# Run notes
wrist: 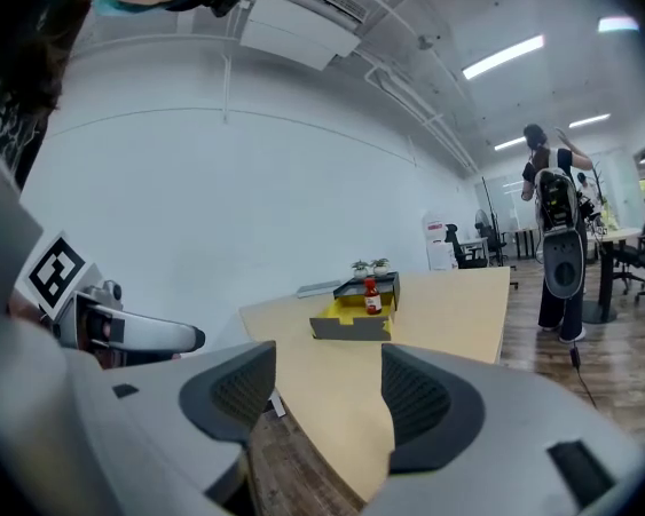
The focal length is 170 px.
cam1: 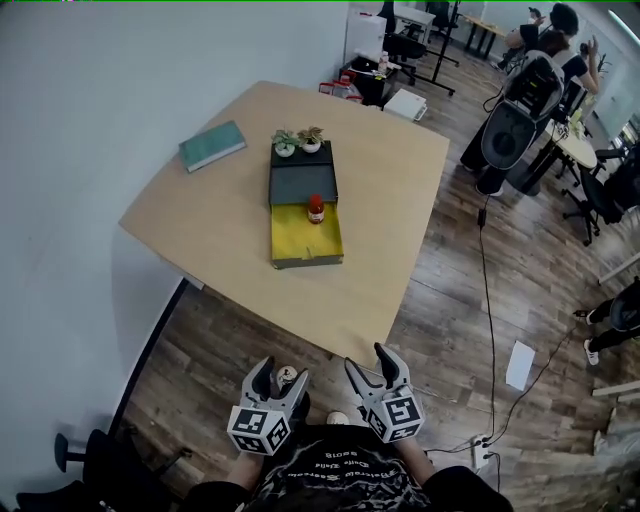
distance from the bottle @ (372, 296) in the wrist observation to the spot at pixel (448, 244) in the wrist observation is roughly 2.28 m
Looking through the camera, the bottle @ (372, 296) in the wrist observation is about 0.49 m away.
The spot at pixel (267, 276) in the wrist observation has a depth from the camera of 1.05 m.
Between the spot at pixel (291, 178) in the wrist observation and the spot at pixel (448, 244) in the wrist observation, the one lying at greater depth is the spot at pixel (448, 244) in the wrist observation.
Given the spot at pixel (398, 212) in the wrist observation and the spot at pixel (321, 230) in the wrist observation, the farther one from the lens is the spot at pixel (398, 212) in the wrist observation.
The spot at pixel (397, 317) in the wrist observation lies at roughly 0.45 m from the camera.
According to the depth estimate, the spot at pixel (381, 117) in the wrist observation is 2.13 m from the camera.
